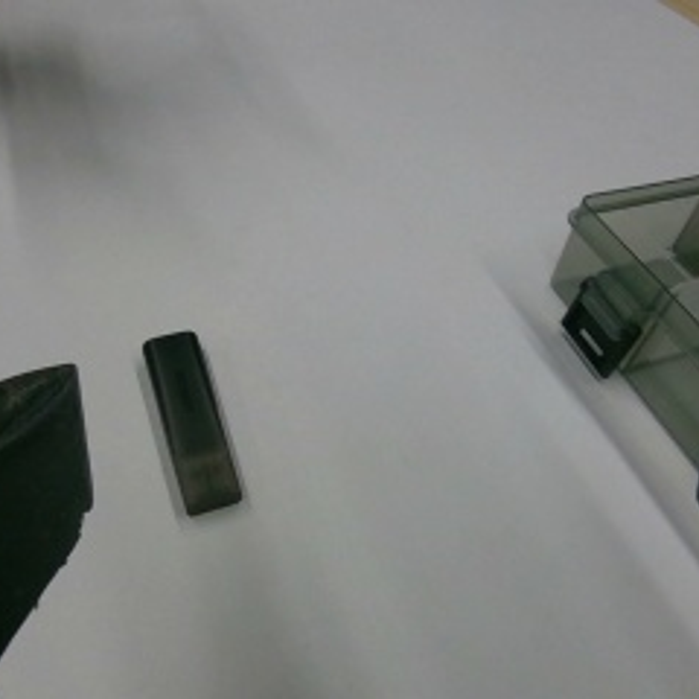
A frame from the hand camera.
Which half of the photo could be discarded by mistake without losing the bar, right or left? Right
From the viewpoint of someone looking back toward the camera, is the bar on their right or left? Right
